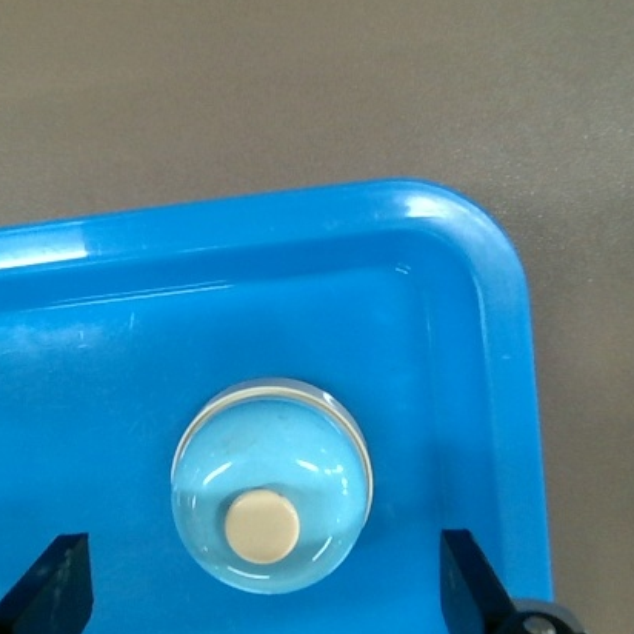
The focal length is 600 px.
Input: In the gripper frame, what is the left/right and up/down move toward the light-blue dome bell located at 268,477 (cm)?
Output: 0cm right and 2cm up.
Input: What depth would a depth sensor at the camera report for the light-blue dome bell located at 268,477?
1) 4cm
2) 6cm
3) 10cm
4) 16cm
Output: 4) 16cm
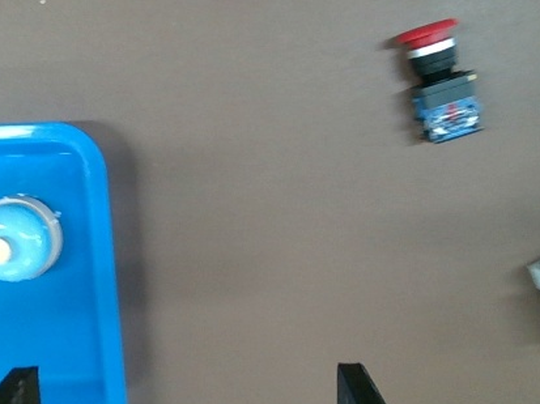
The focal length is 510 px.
Input: What depth would a depth sensor at the camera report for the tray located at 97,266?
1) 66cm
2) 37cm
Output: 2) 37cm
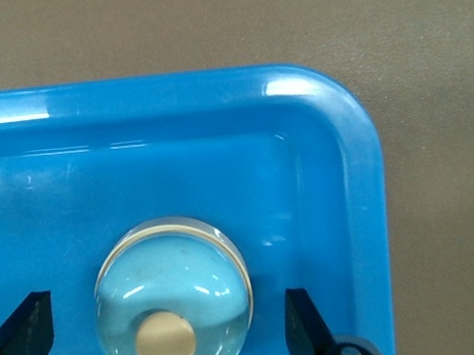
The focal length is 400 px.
Input: What depth would a depth sensor at the camera report for the blue bell located at 172,304?
1) 24cm
2) 13cm
Output: 2) 13cm
